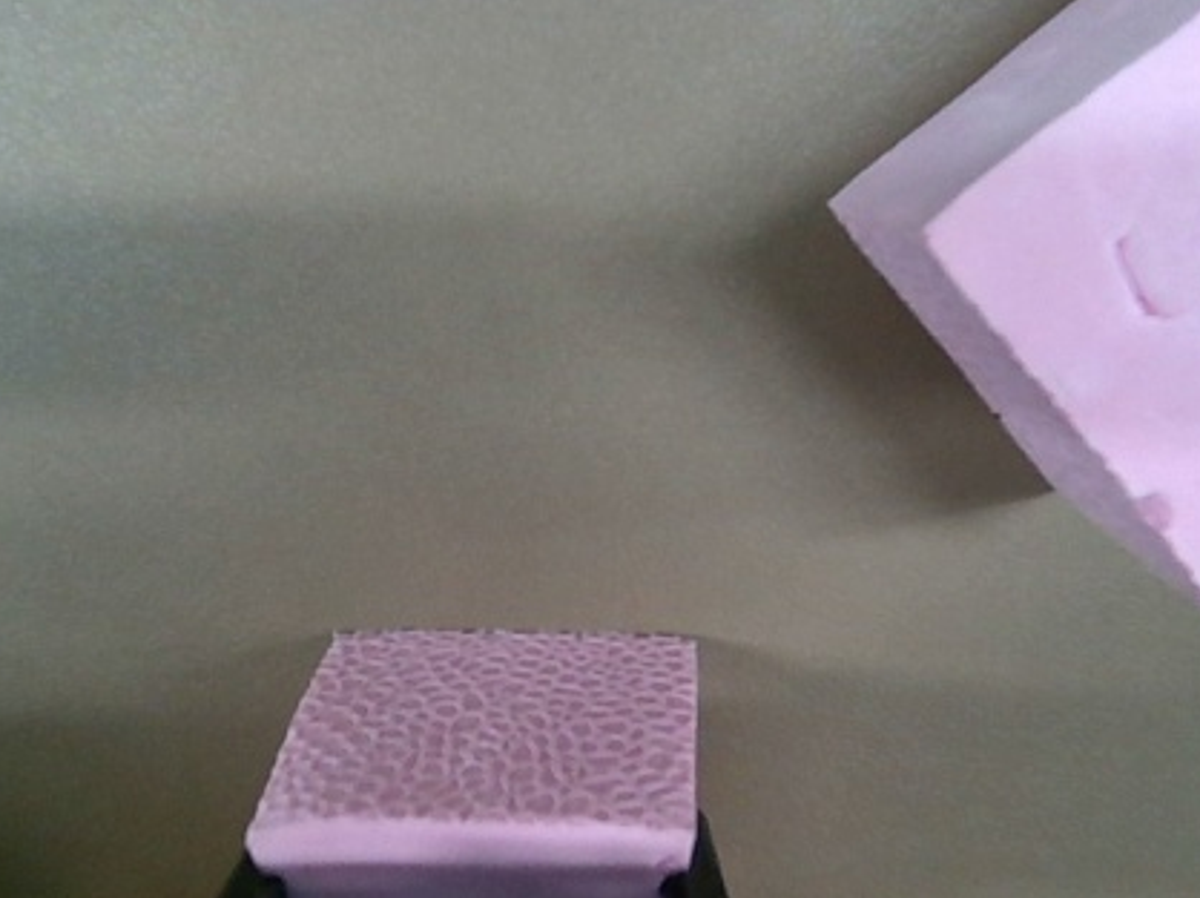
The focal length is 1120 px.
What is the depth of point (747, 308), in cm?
17.0
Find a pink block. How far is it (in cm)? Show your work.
Position in the image: (477, 816)
Endpoints: (288, 885), (658, 885)
Size in the image = 658 - 288 = 370 px
Actual size ≈ 4.5 cm
Distance from the camera = focal length × actual size / size in the image = 1120 × 4.5 / 370 = 13.6 cm
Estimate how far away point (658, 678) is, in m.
0.169
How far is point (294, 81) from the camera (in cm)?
16.6
